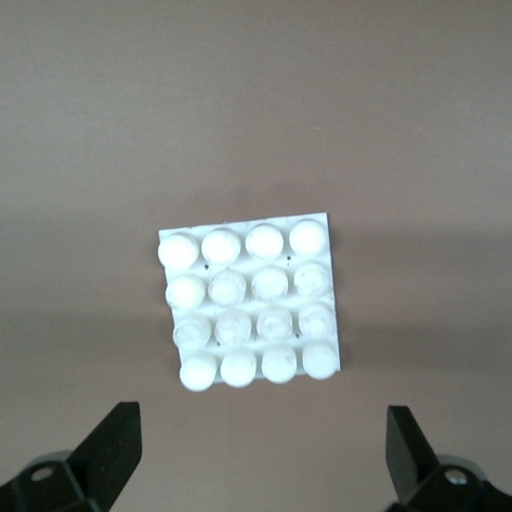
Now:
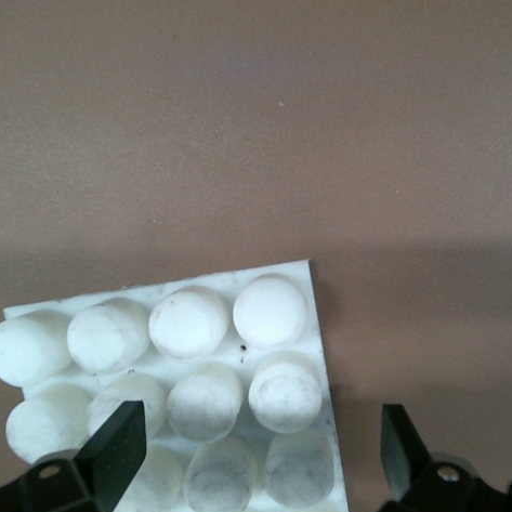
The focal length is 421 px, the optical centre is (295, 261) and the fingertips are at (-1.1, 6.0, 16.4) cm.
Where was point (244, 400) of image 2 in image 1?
[290, 283]
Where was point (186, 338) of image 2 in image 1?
[266, 248]
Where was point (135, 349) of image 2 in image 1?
[236, 254]
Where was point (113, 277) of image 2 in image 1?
[219, 216]
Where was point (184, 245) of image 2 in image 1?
[260, 201]
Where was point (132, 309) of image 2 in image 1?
[234, 233]
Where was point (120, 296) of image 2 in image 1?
[224, 226]
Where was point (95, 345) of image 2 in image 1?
[218, 250]
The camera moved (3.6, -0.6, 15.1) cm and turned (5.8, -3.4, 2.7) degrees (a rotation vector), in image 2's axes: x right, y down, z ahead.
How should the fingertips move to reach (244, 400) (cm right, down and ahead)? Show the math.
In image 1: (290, 283)
Lens distortion: small
Corrected for the turn = (290, 283) rotated by (-5.8, 3.4, -2.7) degrees = (317, 326)
Parallax in y = 326 - 400 = -74 px
Pixels from centre = 326 - 261 = 65 px
Depth = (focal length · move down - pixels from centre · move ahead) / parallax = (421 · (-0.6) - 65 · 15.1) / (-74) = (-252.6 - 981.5) / (-74) = -1234.1 / (-74) = 16.7 cm
Right of the camera = (x - centre x) · depth / focal length = (244 - 295) · 16.7 / 421 = -2.0 cm
Down from the camera = (y - centre y) · depth / focal length = (400 - 261) · 16.7 / 421 = 5.5 cm
From the fingertips = (right, down, depth) - fingertips = (-2.0, 5.5, 16.7) - (-1.1, 6.0, 16.4) = (-0.9, -0.5, 0.3) cm
If I closed now, would that point be between the fingertips? yes
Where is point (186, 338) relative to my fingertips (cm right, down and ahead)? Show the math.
In image 1: (266, 248)
Lens distortion: small
Corrected for the turn = (266, 248) rotated by (-5.8, 3.4, -2.7) degrees = (291, 291)
Parallax in x = 291 - 186 = 105 px
Pixels from centre = 291 - 295 = -4 px
Depth = (focal length · move right - pixels from centre · move ahead) / parallax = (421 · 3.6 - (-4) · 15.1) / 105 = (1515.6 - (-60.4)) / 105 = 1576 / 105 = 15.0 cm
Right of the camera = (x - centre x) · depth / focal length = (186 - 295) · 15.0 / 421 = -3.9 cm
Down from the camera = (y - centre y) · depth / focal length = (338 - 261) · 15.0 / 421 = 2.7 cm
From the fingertips = (right, down, depth) - fingertips = (-3.9, 2.7, 15.0) - (-1.1, 6.0, 16.4) = (-2.8, -3.3, -1.4) cm
If I closed now, would that point be between the fingertips? no
